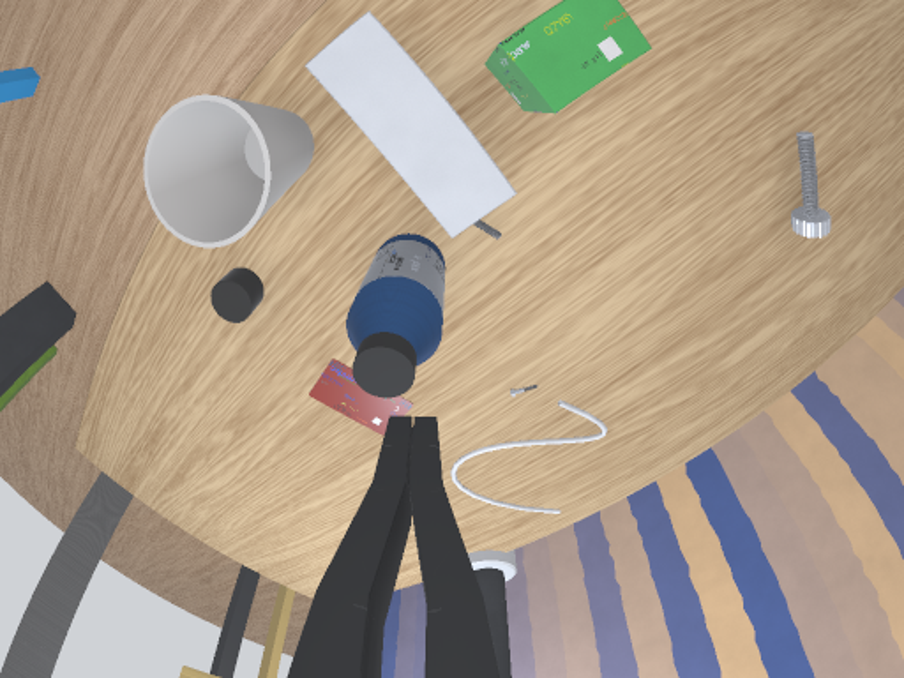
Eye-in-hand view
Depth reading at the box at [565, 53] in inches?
Roughly 5.6 inches from the viewpoint.
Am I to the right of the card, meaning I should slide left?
yes
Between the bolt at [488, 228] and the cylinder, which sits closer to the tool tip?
Should be the bolt.
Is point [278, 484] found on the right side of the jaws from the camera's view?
no
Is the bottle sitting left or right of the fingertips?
That's left.
